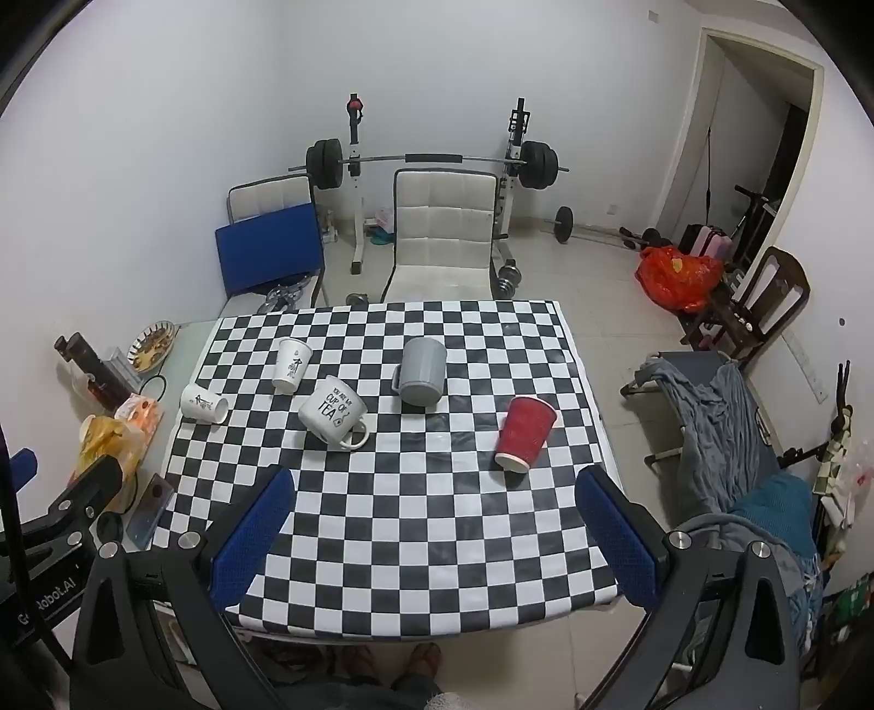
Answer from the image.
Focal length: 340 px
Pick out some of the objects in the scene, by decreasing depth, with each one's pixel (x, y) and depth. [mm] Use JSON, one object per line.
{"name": "black barbell", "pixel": [563, 223], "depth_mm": 2361}
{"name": "red plastic bag", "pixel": [674, 280], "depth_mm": 1822}
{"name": "black barbell", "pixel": [538, 168], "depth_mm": 1717}
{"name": "white chair", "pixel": [443, 218], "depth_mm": 1269}
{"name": "white chair", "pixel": [247, 201], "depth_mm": 1176}
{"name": "white ceramic mug", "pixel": [294, 356], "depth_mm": 623}
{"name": "gray mug", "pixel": [419, 379], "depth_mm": 582}
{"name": "white ceramic mug", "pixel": [197, 402], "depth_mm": 543}
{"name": "red paper cup", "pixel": [530, 420], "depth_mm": 539}
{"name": "white ceramic mug", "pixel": [333, 409], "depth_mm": 528}

